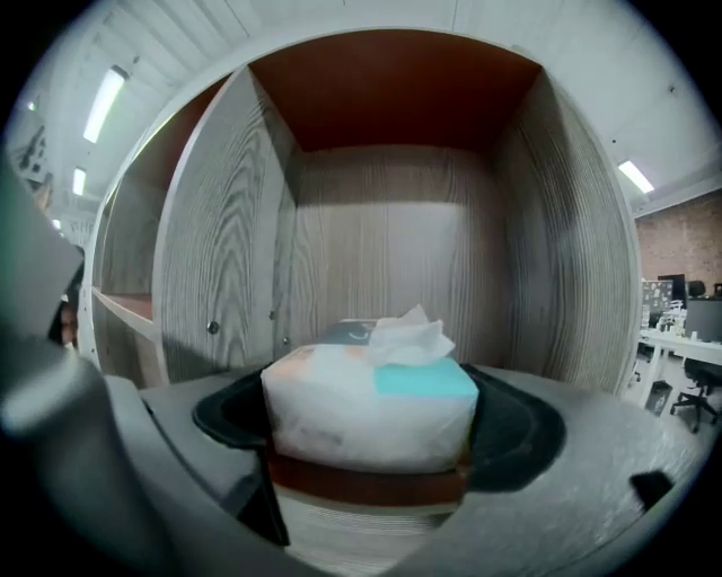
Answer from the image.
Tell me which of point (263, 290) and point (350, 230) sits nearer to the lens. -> point (263, 290)
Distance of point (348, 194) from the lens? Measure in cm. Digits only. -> 18.5
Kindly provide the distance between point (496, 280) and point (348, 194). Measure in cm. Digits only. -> 19.5
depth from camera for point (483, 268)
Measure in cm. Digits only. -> 16.2
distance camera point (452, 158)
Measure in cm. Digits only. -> 16.9
